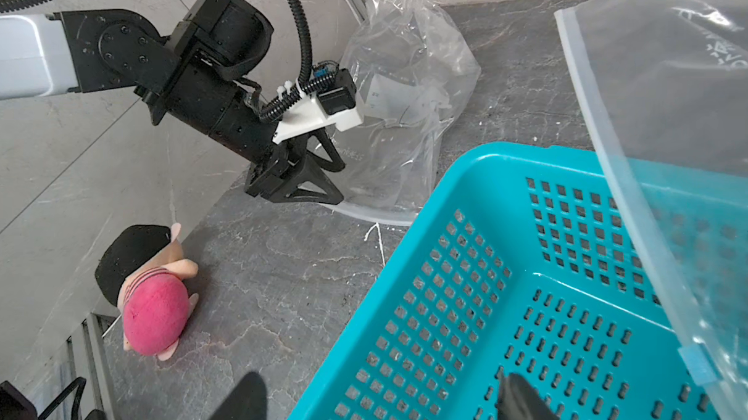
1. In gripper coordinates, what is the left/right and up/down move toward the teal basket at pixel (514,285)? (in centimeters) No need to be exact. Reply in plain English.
It's 10 centimeters right and 14 centimeters down.
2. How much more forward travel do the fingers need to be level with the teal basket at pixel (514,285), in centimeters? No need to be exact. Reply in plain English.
19 centimeters forward.
